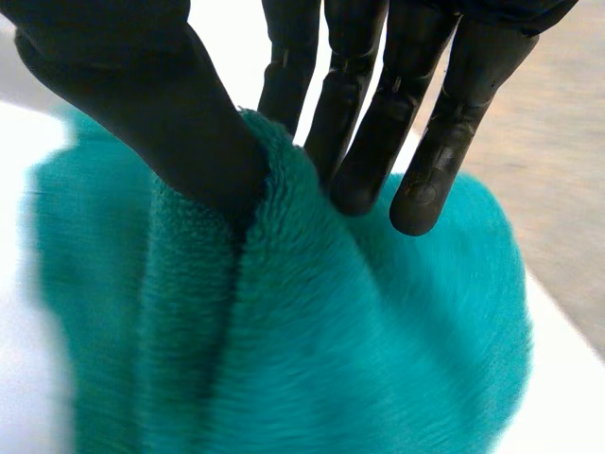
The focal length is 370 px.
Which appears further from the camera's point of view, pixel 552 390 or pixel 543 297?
pixel 543 297

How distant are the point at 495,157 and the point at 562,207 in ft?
0.470

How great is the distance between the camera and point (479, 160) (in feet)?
2.277

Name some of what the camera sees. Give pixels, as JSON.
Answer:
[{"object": "towel", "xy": [332, 350]}]

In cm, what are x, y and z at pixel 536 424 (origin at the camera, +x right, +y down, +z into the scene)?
(19.3, 16.3, 30.0)

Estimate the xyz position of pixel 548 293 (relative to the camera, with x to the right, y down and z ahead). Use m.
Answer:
(0.393, 0.110, 0.580)

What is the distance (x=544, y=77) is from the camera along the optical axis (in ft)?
2.063

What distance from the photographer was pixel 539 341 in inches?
16.68

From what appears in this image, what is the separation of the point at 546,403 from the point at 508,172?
431 mm

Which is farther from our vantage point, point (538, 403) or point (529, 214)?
point (529, 214)

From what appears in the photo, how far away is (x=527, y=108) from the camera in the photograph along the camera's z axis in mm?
643

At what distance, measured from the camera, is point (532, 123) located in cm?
63.3

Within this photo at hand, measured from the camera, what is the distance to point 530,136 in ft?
2.071

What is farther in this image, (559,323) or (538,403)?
(559,323)

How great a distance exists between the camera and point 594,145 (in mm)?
563

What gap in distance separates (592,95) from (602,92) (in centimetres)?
1.2

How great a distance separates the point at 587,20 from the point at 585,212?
0.312 m

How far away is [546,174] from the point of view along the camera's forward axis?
1.988 feet
